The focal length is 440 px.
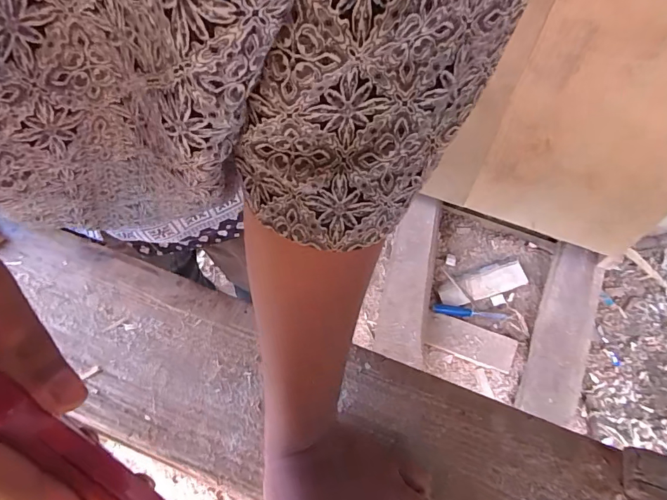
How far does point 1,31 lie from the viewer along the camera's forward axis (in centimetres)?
17.0

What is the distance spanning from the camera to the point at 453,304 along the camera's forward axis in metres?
1.21

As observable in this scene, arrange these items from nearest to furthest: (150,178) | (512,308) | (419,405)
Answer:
(150,178)
(419,405)
(512,308)

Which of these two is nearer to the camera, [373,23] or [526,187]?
[373,23]

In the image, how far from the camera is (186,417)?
39.1 cm

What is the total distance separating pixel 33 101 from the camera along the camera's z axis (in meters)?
0.20

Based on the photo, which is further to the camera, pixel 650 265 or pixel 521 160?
pixel 650 265

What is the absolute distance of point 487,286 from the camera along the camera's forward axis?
1264 millimetres

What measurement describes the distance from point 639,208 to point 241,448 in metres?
1.04

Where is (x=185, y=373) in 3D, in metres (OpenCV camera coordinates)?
(-0.137, 0.115, 0.411)

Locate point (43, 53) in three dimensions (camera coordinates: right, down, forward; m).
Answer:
(-0.122, -0.083, 0.188)

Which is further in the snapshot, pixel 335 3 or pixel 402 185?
pixel 402 185

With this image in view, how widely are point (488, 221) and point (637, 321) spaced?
1.650 ft

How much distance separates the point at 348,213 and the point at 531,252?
4.135ft

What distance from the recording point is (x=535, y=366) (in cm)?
113.9

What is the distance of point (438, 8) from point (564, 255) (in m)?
1.31

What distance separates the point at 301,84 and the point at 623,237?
1176mm

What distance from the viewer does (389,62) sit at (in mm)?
168

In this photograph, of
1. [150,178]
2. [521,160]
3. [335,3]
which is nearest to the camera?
[335,3]

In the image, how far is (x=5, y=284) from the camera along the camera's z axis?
17.7 cm

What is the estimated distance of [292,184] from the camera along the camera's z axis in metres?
0.21

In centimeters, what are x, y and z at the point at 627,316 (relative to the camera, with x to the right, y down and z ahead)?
(84.7, 19.1, 127.8)

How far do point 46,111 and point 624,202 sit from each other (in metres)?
1.15
